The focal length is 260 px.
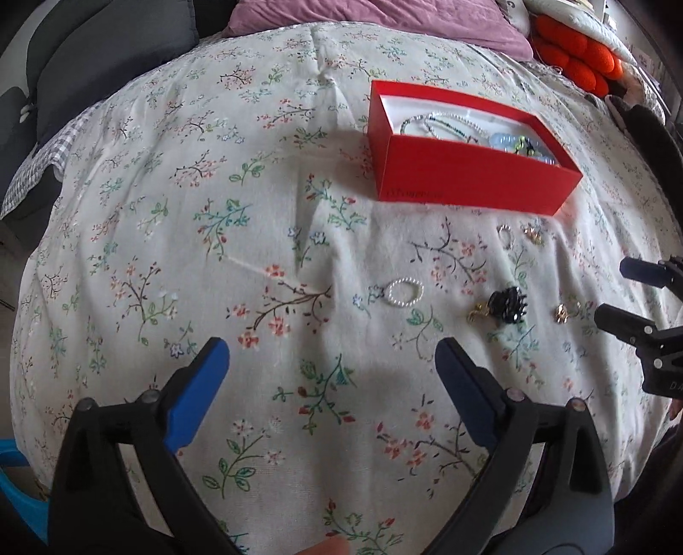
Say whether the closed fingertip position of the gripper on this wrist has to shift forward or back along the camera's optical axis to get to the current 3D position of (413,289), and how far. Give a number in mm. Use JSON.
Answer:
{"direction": "forward", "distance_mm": 19}

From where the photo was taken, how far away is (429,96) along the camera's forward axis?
18.2cm

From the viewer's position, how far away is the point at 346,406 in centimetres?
11.6

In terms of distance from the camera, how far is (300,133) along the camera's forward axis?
8.40 inches

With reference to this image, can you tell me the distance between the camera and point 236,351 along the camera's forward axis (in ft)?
0.423

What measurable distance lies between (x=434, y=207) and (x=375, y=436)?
15.5cm

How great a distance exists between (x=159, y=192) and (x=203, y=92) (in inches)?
7.94

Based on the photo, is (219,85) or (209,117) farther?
(219,85)

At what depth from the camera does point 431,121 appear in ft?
0.581

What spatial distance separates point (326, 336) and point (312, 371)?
0.020m

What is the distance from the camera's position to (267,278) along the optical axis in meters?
0.149

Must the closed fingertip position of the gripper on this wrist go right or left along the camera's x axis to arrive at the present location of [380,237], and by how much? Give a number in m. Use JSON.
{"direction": "right", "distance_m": 0.032}

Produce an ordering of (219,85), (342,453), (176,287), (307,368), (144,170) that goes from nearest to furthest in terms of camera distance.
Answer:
(342,453) → (307,368) → (176,287) → (144,170) → (219,85)

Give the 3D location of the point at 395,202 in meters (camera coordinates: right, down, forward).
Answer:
(0.047, -0.048, 0.181)

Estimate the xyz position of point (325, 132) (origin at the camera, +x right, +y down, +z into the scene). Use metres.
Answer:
(-0.005, -0.124, 0.216)

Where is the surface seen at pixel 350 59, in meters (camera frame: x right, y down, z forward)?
(0.027, -0.287, 0.275)

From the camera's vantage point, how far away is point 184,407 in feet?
0.217

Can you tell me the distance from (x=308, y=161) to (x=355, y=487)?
0.703 ft

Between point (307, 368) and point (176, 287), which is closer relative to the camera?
point (307, 368)

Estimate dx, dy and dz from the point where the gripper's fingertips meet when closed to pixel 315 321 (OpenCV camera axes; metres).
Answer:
(-0.008, -0.007, 0.007)

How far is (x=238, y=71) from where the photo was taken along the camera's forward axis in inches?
10.92

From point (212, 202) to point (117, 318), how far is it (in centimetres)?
11.3

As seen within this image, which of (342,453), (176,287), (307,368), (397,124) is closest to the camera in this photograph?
(342,453)

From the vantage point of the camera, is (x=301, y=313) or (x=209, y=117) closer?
(x=301, y=313)

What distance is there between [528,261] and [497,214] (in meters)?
0.045

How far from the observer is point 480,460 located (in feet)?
0.314

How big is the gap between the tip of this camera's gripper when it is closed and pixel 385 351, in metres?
0.030
